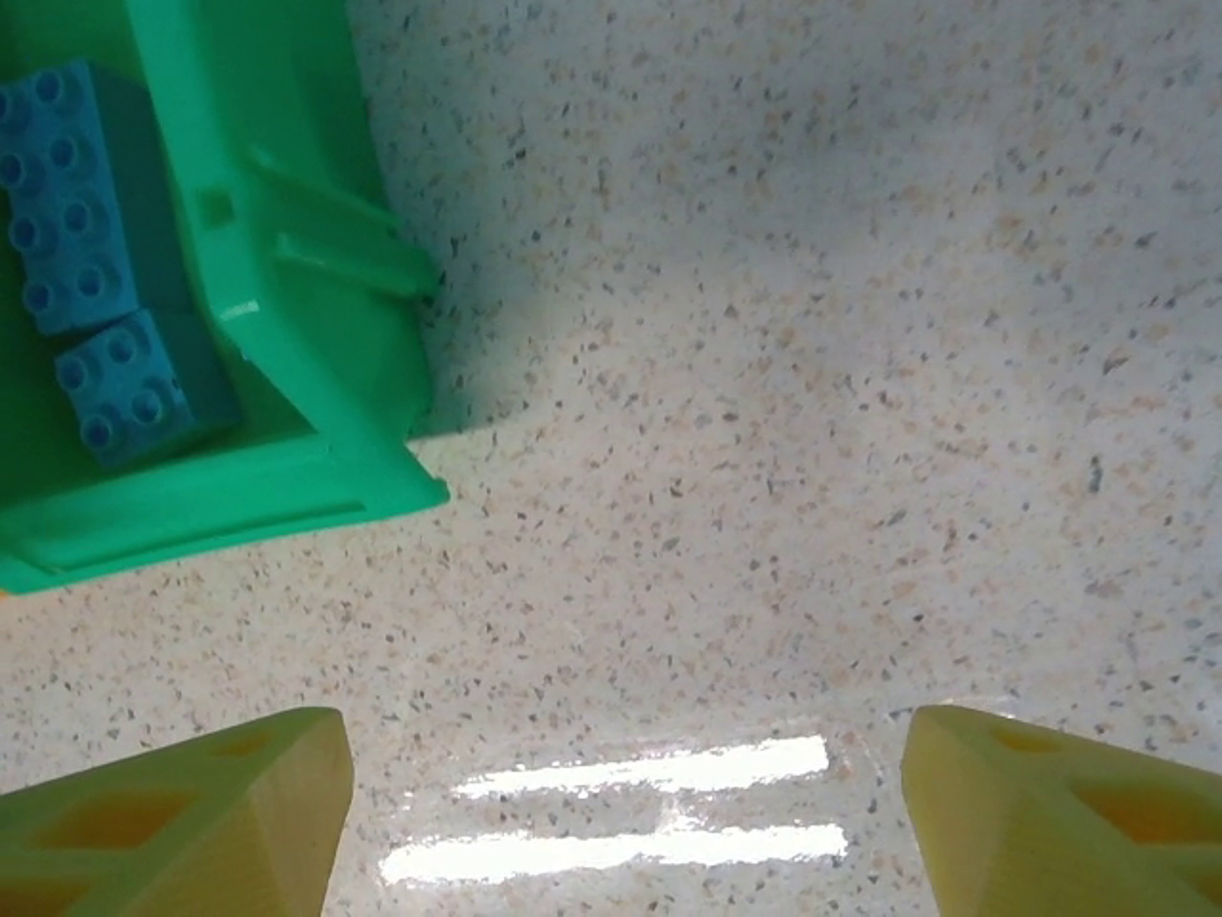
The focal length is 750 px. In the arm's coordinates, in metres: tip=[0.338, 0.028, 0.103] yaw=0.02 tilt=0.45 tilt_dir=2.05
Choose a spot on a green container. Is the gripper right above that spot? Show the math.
Green container: pixel (308, 281)
Spot straight below the gripper: (704, 585)
Offset right in the image ~ -0.063 m
Offset up in the image ~ 0.065 m
Image right, in the arm's axes = (cos(yaw), sin(yaw)) = (cos(0.02), sin(0.02)) = (1.000, 0.020)
Image up, in the arm's axes = (-sin(yaw), cos(yaw)) = (-0.020, 1.000)
Move = offset right * image right + offset up * image up = -0.063 * (1.000, 0.020) + 0.065 * (-0.020, 1.000) = (-0.064, 0.064) m
Goal = tip + move = (0.338, 0.028) + (-0.064, 0.064) = (0.274, 0.092) m
Distance to move = sqrt((-0.064)**2 + 0.064**2) = 0.091 m
Lined up (within 0.02 m)? 0.091 >= 0.02, so no
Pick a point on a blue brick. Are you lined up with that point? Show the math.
Blue brick: pixel (83, 163)
Spot straight below the gripper: (704, 585)
Offset right in the image ~ -0.150 m
Offset up in the image ~ 0.106 m
Image right, in the arm's axes = (cos(yaw), sin(yaw)) = (cos(0.02), sin(0.02)) = (1.000, 0.020)
Image up, in the arm's axes = (-sin(yaw), cos(yaw)) = (-0.020, 1.000)
Move = offset right * image right + offset up * image up = -0.150 * (1.000, 0.020) + 0.106 * (-0.020, 1.000) = (-0.152, 0.103) m
Goal = tip + move = (0.338, 0.028) + (-0.152, 0.103) = (0.186, 0.131) m
Distance to move = sqrt((-0.152)**2 + 0.103**2) = 0.184 m
Lined up (within 0.02 m)? 0.184 >= 0.02, so no
